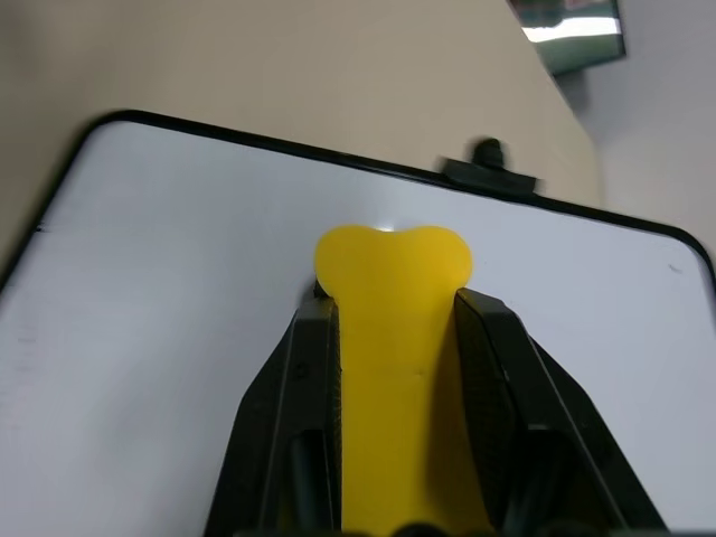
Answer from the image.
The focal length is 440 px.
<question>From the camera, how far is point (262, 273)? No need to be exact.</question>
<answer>About 11 cm.</answer>
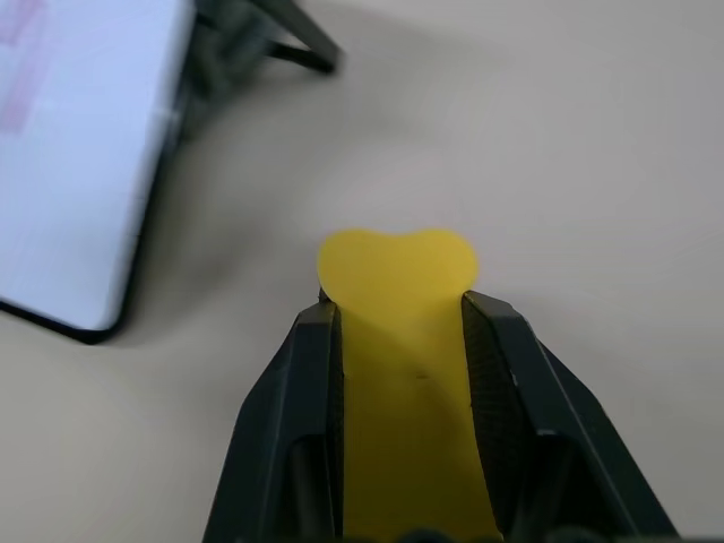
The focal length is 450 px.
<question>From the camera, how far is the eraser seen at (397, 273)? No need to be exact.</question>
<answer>About 10 cm.</answer>
